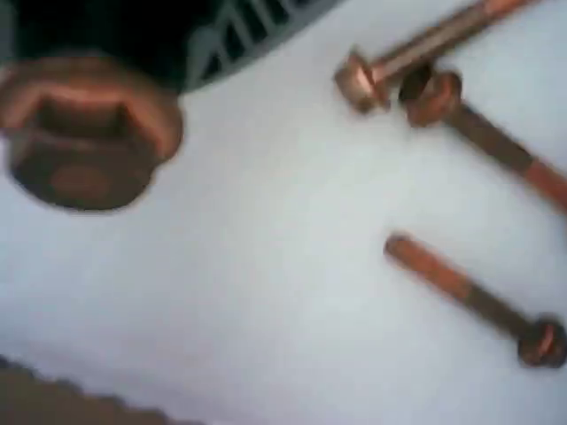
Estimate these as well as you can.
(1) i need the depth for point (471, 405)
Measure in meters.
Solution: 0.219 meters
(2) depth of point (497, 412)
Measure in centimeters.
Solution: 21.6 centimeters
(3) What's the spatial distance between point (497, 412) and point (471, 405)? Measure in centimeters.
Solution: 1.3 centimeters
